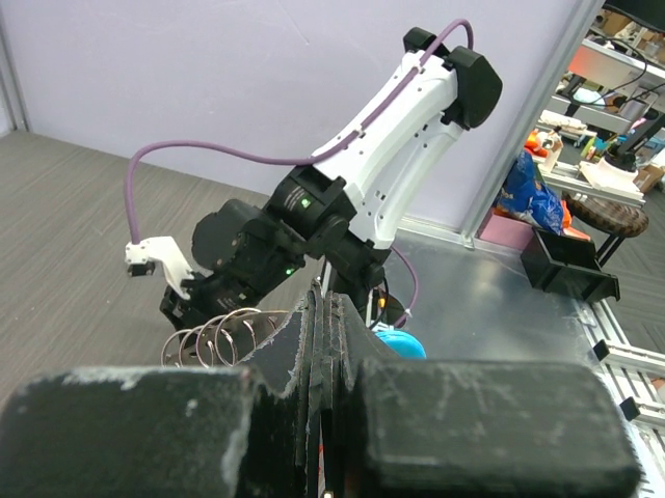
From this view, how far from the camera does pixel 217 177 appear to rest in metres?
0.890

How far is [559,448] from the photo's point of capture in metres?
0.031

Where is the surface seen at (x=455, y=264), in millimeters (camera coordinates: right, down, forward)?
(251, 26, 838)

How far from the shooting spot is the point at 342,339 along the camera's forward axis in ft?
0.310

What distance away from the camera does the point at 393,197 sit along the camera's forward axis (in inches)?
21.48

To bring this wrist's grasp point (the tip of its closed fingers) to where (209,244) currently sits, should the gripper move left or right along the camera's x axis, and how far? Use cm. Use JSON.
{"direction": "left", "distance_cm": 11.1}

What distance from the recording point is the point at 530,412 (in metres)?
0.032

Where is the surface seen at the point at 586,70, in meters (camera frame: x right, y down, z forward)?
(0.507, -0.363, 0.807)

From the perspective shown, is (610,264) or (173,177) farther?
(610,264)

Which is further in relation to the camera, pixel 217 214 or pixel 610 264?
pixel 610 264

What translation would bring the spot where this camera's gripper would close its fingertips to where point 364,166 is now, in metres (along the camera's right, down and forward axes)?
(0.036, -0.108, 0.281)

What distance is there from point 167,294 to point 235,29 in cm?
52.6

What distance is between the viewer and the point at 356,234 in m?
0.568

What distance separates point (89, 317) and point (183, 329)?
20.6 centimetres

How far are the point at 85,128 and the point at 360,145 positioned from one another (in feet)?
2.380

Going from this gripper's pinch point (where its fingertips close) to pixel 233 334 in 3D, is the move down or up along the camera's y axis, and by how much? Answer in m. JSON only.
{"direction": "down", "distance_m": 0.074}

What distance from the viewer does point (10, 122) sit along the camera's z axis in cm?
85.7

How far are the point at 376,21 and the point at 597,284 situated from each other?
65.0cm

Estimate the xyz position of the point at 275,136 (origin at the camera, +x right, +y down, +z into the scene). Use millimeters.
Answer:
(-118, -235, 833)

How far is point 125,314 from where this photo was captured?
22.43 inches

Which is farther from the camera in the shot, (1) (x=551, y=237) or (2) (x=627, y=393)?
(1) (x=551, y=237)

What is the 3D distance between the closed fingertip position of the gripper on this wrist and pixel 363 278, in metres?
0.447

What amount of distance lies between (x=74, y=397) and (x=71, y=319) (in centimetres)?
61.7

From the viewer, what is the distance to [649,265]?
9.129ft

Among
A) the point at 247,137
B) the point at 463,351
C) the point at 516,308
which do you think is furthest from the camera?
the point at 247,137

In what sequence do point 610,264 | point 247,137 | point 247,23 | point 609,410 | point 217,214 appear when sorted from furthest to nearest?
point 610,264, point 247,137, point 247,23, point 217,214, point 609,410

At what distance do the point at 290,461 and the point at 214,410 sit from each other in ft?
0.115
